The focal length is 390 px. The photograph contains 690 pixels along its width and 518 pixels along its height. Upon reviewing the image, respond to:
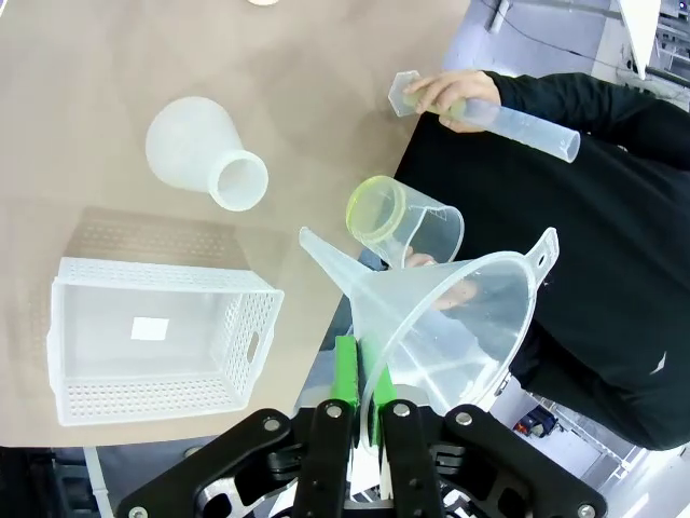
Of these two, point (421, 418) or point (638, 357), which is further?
point (638, 357)

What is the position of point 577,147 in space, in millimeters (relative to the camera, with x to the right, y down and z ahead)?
(241, -123, 349)

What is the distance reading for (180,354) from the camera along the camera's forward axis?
1.738 feet

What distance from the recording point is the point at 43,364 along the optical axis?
393 mm

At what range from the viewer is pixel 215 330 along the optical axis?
549 mm

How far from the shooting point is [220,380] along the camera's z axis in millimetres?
582

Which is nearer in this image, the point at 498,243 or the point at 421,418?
the point at 421,418

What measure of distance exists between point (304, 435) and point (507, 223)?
495 mm

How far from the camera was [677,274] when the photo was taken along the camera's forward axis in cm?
37.4

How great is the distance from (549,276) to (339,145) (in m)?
0.344

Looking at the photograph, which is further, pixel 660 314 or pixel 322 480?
pixel 660 314

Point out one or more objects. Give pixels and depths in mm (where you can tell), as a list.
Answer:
- beaker (396,219)
- funnel (458,313): 169 mm

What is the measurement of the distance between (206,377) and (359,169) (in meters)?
0.398

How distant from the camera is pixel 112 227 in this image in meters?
0.391

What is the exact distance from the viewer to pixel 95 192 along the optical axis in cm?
36.2

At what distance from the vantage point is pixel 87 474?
1325 mm

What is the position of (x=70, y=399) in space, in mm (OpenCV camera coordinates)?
(-361, 176, 399)
